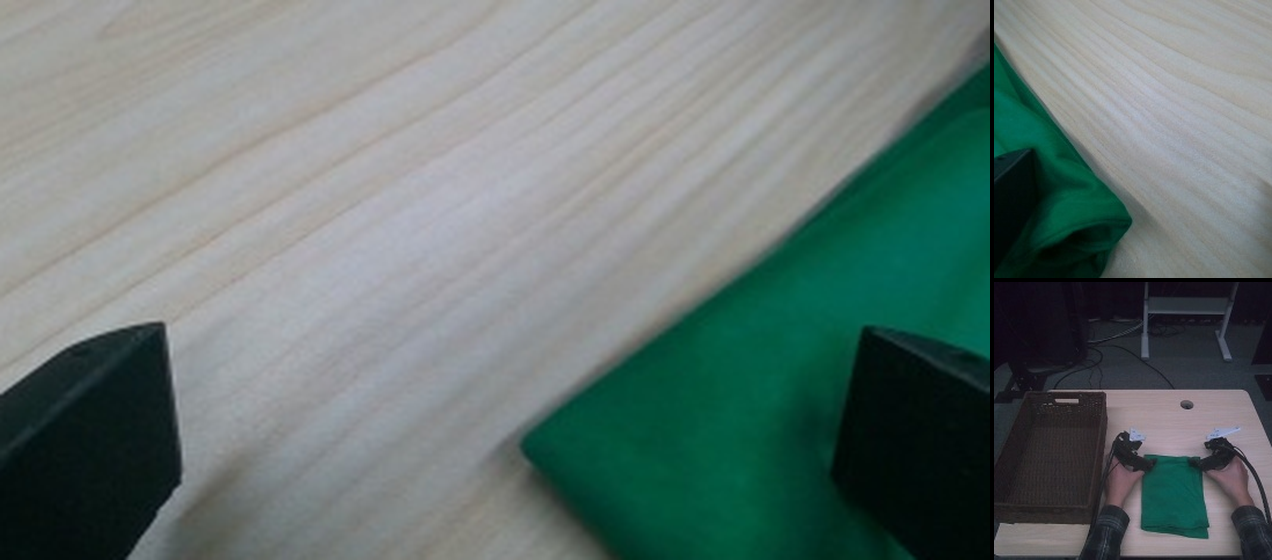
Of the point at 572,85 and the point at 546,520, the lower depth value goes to the point at 546,520.
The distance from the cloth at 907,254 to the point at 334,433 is 0.10 m.
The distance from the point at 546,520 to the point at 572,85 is 0.10 m.
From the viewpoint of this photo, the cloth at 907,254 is 0.11 m away.
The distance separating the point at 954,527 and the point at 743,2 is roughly 0.14 m.
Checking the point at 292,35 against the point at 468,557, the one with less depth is the point at 468,557.
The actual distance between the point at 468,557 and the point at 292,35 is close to 0.12 m.
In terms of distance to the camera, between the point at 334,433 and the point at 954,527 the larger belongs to the point at 334,433.
